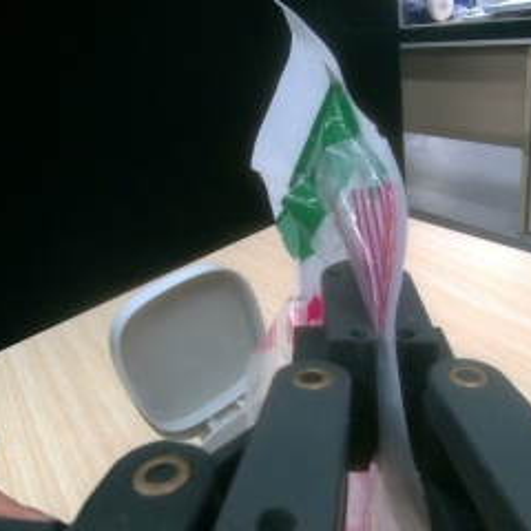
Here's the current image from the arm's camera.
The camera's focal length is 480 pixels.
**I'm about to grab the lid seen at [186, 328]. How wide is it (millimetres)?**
Approximately 76mm.

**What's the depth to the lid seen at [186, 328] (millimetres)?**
Approximately 230mm.

